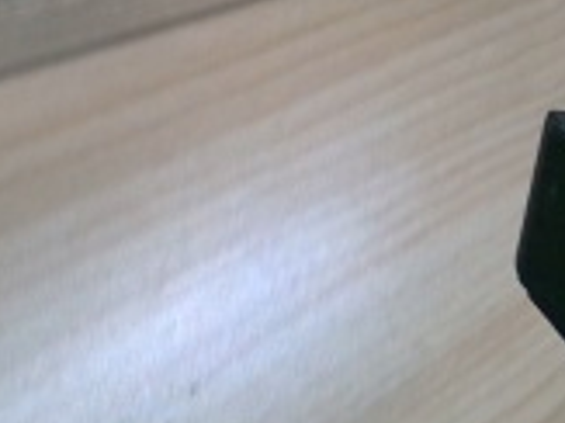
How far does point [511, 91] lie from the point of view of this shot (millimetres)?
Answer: ~255mm.
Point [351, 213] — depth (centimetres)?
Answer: ~20.5cm.
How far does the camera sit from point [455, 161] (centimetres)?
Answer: ~22.8cm.
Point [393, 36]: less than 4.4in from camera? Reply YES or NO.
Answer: NO.
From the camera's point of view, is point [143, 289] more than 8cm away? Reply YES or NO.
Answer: YES.
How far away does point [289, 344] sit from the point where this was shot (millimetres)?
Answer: ~177mm.
